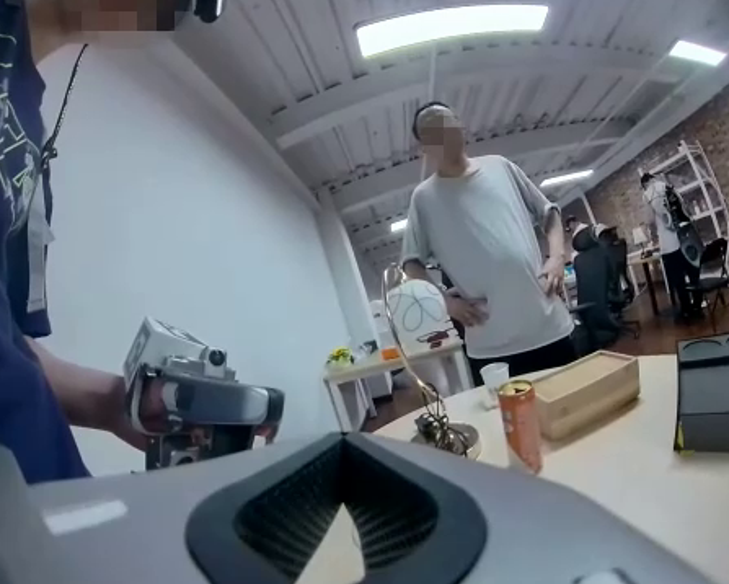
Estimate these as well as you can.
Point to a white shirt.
<488, 255>
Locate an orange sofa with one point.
not in this picture
